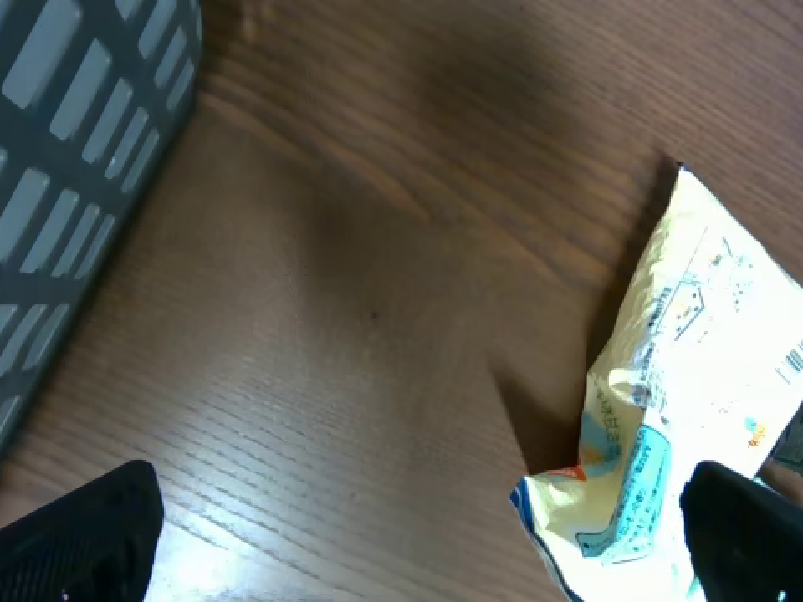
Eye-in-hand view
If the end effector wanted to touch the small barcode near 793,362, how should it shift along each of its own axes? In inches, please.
Right 7.3 inches / down 2.8 inches / forward 6.0 inches

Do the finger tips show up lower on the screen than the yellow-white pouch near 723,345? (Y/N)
Y

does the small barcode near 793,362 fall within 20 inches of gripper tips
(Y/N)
Y

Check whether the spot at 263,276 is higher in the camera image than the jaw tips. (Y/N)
Y

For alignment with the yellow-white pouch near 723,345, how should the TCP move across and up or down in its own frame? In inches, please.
Right 5.6 inches / down 2.2 inches

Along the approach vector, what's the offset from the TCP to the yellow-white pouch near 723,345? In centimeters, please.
14.4 centimeters

